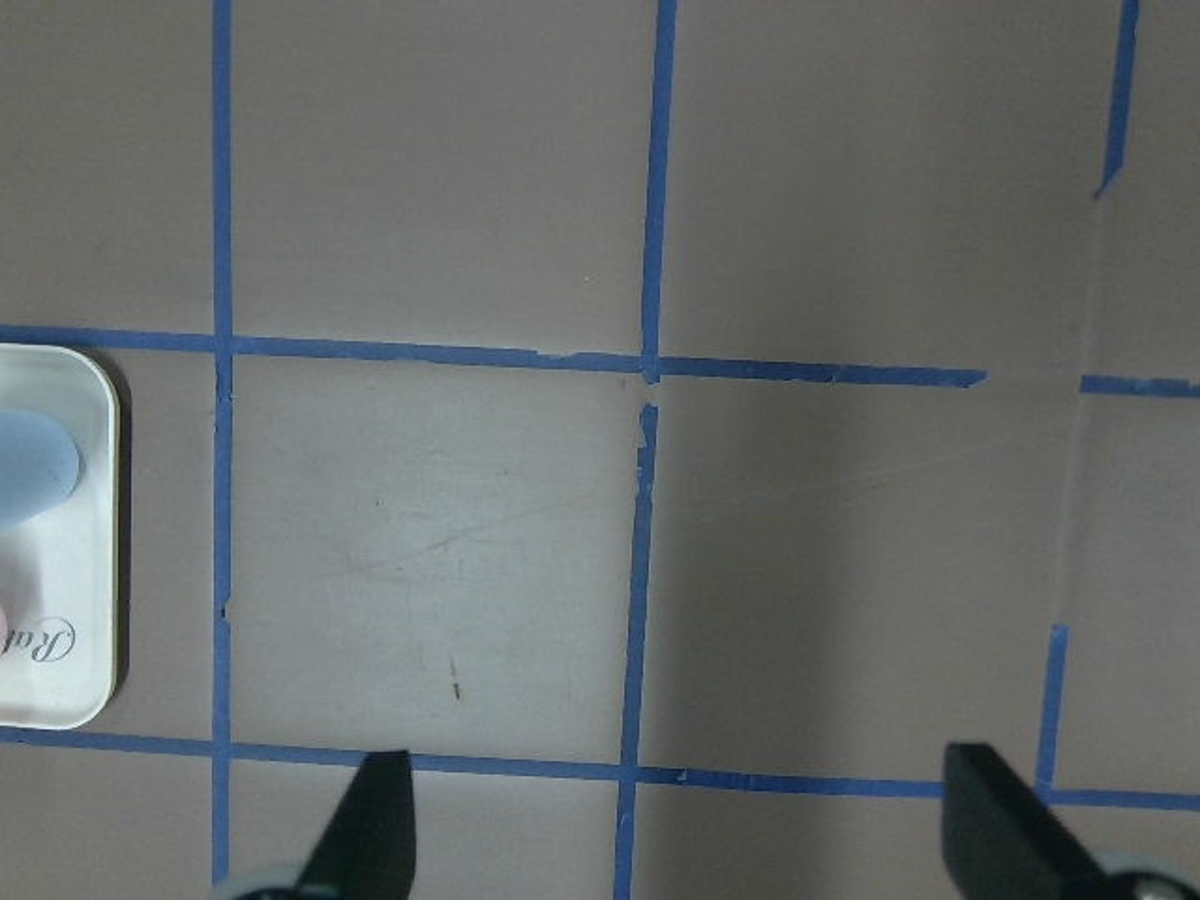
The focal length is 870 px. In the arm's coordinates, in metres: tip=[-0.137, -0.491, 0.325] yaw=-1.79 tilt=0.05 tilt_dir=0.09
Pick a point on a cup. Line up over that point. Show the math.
Cup: at (40, 454)
Spot straight below the gripper: (641, 516)
Error right in the image ≈ -0.319 m
Error up in the image ≈ 0.044 m
Image right, in the arm's axes = (cos(yaw), sin(yaw)) = (cos(-1.79), sin(-1.79)) = (-0.217, -0.976)
Image up, in the arm's axes = (-sin(yaw), cos(yaw)) = (0.976, -0.217)
Move = error right × image right + error up × image up = -0.319 × (-0.217, -0.976) + 0.044 × (0.976, -0.217) = (0.112, 0.302) m
Target = tip + move = (-0.137, -0.491) + (0.112, 0.302) = (-0.025, -0.189) m
Distance to move = √(0.112² + 0.302²) = 0.322 m
Already lined up (within 0.02 m)? 0.322 ≥ 0.02, so no
